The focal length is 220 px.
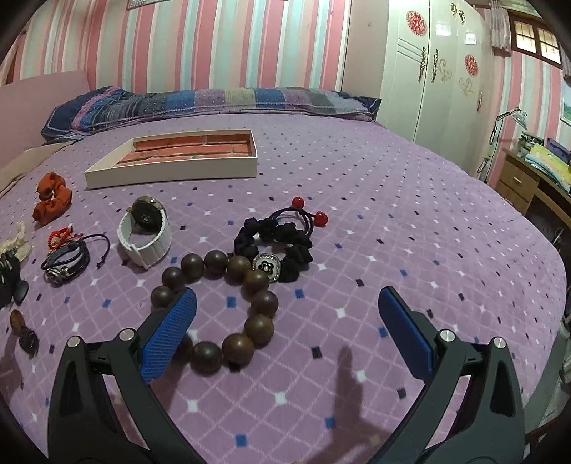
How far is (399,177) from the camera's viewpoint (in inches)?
16.96

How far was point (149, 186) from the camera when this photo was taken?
0.30 meters

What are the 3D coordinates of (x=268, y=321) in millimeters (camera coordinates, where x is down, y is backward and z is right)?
(59, -130, -10)

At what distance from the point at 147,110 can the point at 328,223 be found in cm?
118.8

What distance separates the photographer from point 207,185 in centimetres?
31.7

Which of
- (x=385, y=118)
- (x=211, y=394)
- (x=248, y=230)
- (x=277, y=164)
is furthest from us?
(x=385, y=118)

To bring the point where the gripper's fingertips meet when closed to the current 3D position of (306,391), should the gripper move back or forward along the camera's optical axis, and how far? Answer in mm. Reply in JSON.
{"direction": "back", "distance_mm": 23}

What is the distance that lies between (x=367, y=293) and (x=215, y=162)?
28.1cm

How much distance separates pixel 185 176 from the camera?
0.32 metres

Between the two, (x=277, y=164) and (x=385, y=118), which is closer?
(x=277, y=164)

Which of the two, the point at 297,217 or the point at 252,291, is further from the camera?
the point at 297,217

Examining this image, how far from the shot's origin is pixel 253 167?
342 mm

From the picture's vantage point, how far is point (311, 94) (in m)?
1.20

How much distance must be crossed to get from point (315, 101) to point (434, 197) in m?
1.08

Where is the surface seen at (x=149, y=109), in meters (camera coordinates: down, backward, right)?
(-0.629, -0.893, -0.726)

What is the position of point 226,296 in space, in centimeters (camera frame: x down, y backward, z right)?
(5.3, -15.8, -4.4)

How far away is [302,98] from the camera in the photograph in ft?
3.74

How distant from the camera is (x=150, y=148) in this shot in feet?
1.56

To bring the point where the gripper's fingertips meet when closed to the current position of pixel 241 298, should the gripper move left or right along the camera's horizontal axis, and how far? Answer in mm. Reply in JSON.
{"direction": "left", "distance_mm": 34}

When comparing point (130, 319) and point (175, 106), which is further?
point (175, 106)

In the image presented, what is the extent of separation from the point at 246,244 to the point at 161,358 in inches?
4.92

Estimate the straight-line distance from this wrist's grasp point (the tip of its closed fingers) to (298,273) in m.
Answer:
0.05

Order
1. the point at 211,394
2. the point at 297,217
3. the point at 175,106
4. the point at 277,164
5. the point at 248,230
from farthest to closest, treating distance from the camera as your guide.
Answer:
the point at 175,106
the point at 277,164
the point at 297,217
the point at 248,230
the point at 211,394

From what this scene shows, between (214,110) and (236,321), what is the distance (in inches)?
44.68

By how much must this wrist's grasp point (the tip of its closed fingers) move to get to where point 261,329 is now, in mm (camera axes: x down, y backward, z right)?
(26, 4, -16)

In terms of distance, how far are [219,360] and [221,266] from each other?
3.06 inches

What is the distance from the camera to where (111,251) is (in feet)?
0.58
